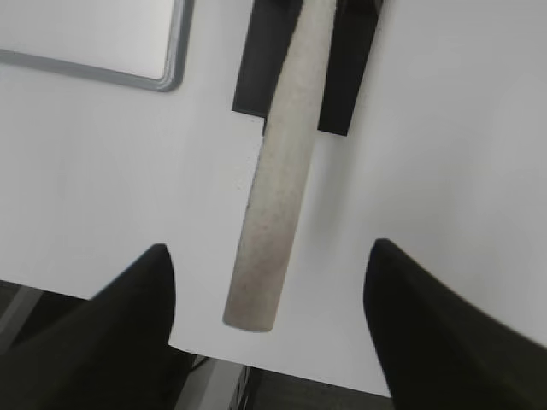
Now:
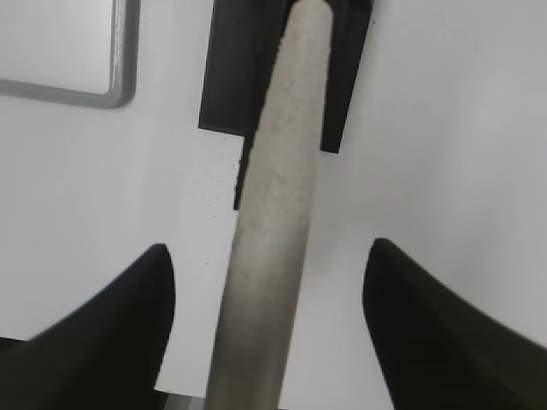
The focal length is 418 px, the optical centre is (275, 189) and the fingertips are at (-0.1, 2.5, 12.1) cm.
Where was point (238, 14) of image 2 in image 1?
[269, 15]
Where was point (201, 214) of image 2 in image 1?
[227, 188]
